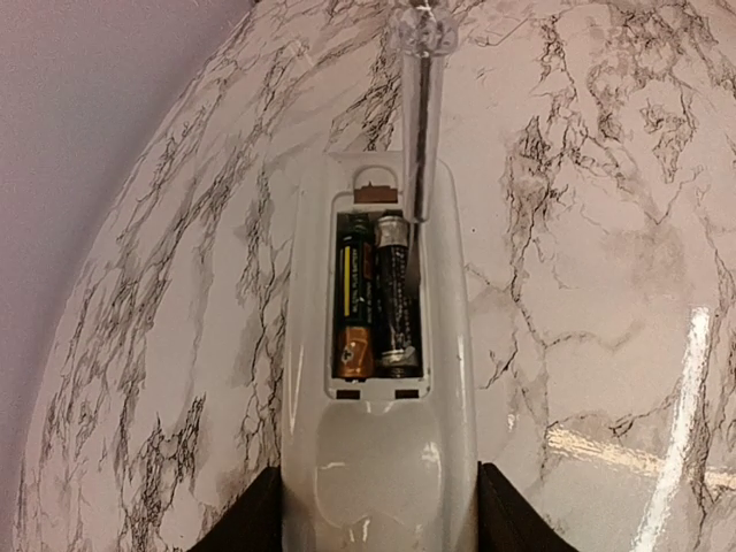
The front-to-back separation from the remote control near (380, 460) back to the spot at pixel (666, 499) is 50 mm.
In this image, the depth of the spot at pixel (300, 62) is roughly 376 mm.
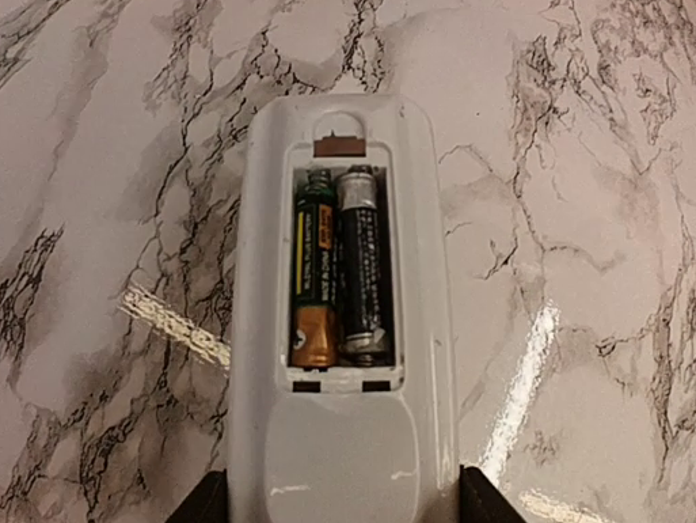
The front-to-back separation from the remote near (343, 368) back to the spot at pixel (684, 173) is 159 mm.
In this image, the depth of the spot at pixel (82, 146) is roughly 193 mm.
